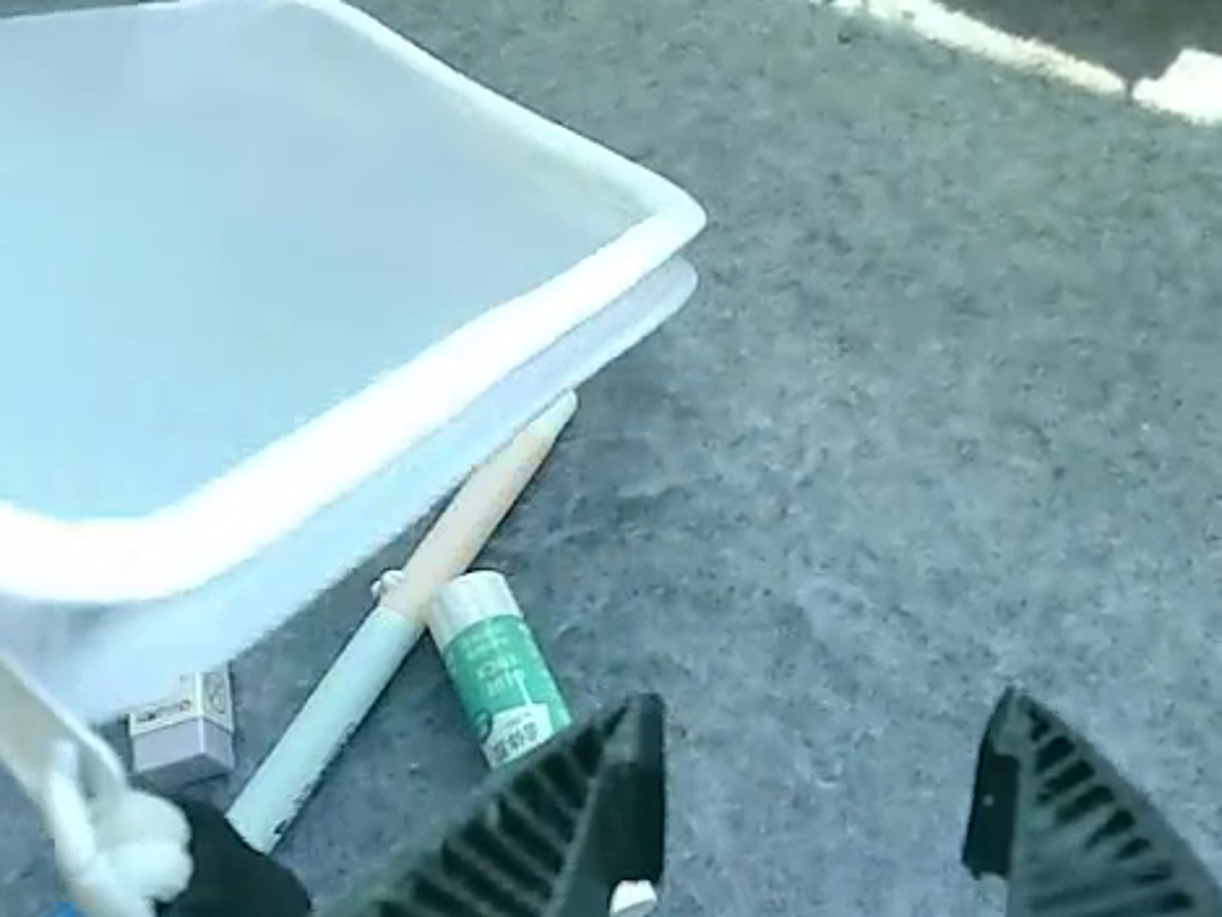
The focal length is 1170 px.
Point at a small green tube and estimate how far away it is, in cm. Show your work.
Location: (493, 670)
Edge pixels: (451, 683), (534, 646)
Apparent span = sqrt((534 - 451)^2 + (683 - 646)^2) = 91 px
Real span ≈ 1.9 cm
Distance from the camera = focal length * real span / apparent span = 1170 * 1.9 / 91 = 24.4 cm
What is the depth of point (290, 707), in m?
0.26
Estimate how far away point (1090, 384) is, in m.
0.30
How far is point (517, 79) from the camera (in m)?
0.35
